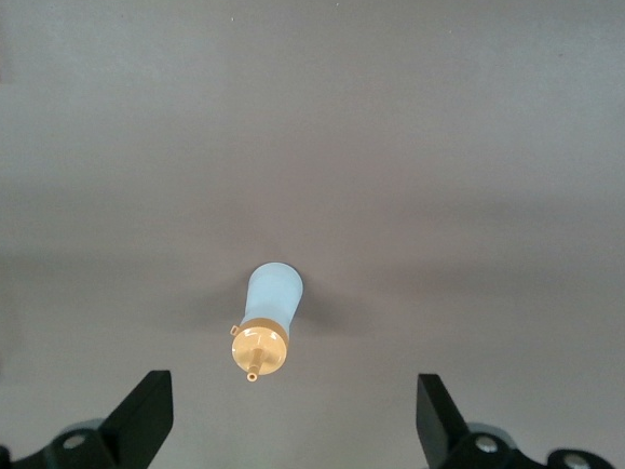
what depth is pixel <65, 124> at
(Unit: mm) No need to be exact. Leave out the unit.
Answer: 501
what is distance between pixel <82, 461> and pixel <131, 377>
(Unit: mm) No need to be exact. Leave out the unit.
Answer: 557
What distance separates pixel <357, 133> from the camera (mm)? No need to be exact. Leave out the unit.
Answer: 495
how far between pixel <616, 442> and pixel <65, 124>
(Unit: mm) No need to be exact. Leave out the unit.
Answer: 880
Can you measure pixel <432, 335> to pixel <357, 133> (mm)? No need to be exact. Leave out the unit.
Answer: 290
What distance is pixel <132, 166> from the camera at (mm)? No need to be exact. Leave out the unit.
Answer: 514
